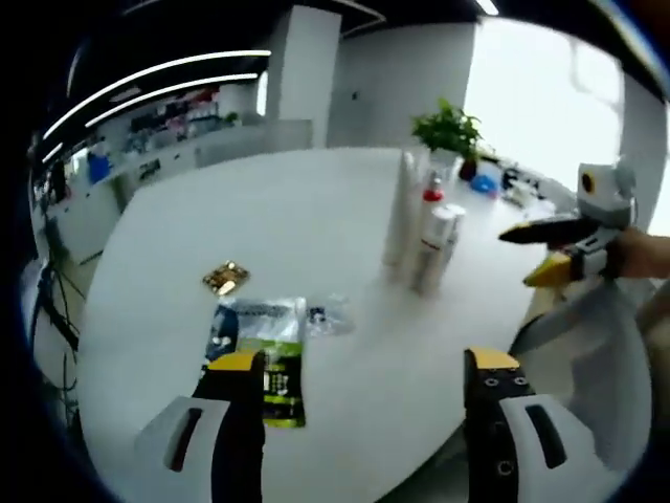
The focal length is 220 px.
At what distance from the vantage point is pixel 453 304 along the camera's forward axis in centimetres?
29.8

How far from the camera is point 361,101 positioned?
259.2cm

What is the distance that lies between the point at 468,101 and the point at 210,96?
5.272 meters

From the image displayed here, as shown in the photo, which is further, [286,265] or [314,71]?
[314,71]

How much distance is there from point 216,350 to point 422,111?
9.261 ft

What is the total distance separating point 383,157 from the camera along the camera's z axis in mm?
1087

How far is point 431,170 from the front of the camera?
26.7 centimetres

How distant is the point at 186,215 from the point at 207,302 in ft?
1.074

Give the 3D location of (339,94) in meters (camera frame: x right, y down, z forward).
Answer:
(-0.267, -2.520, 2.766)

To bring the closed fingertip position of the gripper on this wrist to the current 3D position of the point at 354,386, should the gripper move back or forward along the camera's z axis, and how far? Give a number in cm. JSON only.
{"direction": "forward", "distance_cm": 7.0}

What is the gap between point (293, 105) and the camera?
2115 mm

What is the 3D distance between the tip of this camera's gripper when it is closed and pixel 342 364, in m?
0.108

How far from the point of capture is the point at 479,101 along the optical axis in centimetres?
161.5

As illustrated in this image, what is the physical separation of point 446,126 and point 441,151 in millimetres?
133

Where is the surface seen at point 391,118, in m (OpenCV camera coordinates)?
(0.440, -1.792, 2.453)

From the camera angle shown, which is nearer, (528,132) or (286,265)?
(286,265)

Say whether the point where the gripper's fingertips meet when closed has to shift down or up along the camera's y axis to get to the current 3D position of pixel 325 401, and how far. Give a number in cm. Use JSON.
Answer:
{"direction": "down", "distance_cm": 8.5}

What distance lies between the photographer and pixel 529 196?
2.789 feet

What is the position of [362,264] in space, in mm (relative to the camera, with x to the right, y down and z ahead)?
(9, 10, 351)

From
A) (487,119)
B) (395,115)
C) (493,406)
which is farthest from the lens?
(395,115)

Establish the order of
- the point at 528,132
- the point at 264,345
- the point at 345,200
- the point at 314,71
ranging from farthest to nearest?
the point at 314,71 > the point at 528,132 > the point at 345,200 > the point at 264,345

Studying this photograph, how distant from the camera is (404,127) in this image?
7.842 ft

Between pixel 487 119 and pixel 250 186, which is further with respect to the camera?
pixel 487 119

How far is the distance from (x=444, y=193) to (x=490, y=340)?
1.946ft

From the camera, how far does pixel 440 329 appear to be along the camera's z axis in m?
0.261

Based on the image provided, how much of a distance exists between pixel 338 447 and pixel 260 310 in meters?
0.181

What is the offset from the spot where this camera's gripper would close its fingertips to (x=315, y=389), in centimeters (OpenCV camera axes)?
(-3.7, 7.7, 6.2)
